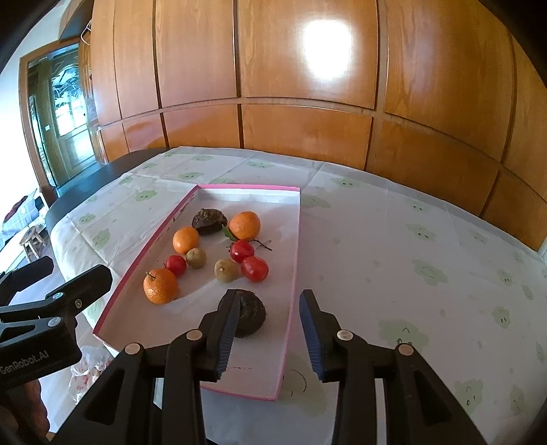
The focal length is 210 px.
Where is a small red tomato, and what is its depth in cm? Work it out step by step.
Location: (255, 268)
Opposite edges: (244, 259), (265, 277)
Apparent span = √((265 − 244)² + (277 − 259)²) = 28 px
Physical span ≈ 3.0 cm
Depth = focal length × physical span / apparent span = 210 × 3.0 / 28 = 22.5 cm
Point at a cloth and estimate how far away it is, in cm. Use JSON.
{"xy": [403, 266], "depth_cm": 25.2}
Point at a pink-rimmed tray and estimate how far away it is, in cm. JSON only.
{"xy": [130, 319], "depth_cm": 19.0}
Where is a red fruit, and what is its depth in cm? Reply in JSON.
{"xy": [175, 263], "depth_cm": 22.8}
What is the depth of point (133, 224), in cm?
33.4
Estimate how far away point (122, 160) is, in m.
0.688
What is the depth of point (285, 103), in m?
0.480
